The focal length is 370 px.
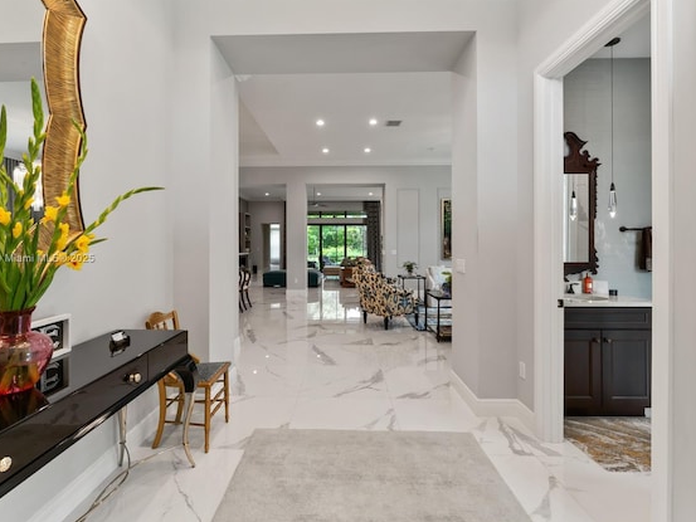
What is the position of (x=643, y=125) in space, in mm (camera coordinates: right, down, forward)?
(2719, -1255, 3485)

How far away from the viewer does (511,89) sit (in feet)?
9.51

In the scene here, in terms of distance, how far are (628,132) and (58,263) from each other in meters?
4.44

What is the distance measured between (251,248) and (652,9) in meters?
14.8

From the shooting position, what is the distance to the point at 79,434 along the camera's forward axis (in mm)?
1251

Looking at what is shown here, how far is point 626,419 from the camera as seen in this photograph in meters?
2.88

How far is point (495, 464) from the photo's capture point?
2.28 meters

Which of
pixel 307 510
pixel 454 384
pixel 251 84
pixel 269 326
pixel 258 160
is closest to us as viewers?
pixel 307 510

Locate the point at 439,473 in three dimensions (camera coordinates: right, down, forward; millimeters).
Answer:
(530, 1236, 2169)

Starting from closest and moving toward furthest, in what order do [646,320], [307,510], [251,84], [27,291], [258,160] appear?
[27,291] → [307,510] → [646,320] → [251,84] → [258,160]

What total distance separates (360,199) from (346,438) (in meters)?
12.7

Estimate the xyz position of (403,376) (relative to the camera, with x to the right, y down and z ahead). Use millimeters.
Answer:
(559, 1181, 3794)

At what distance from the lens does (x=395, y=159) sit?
30.2 feet

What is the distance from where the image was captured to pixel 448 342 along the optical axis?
16.9ft

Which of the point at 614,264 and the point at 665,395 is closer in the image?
the point at 665,395

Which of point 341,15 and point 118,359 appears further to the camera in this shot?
point 341,15

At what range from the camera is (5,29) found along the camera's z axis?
1.44 m

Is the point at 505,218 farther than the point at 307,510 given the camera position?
Yes

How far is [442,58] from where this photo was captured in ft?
11.0

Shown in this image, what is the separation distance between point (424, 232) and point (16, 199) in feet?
29.2

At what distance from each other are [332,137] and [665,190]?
21.1 feet

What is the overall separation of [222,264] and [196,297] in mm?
394

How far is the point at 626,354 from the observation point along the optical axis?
2.85m
